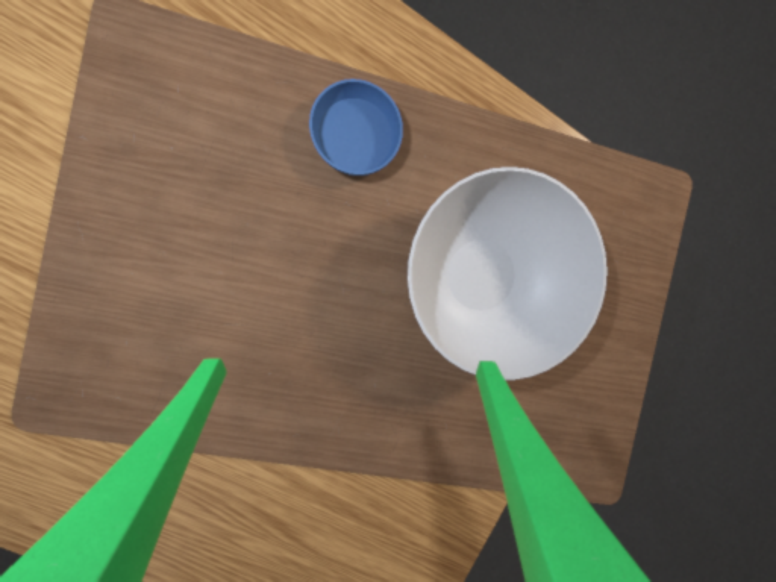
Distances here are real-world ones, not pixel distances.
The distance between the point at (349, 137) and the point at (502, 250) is 20.8 centimeters.
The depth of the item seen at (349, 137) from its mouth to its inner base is 2.0 centimeters.
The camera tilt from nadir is 9°.
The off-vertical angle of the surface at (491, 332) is 51°.
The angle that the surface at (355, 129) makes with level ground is 0°.
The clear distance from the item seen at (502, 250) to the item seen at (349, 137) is 6.9 centimeters.
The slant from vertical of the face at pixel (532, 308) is 49°.
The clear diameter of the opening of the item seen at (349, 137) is 8.7 centimeters.
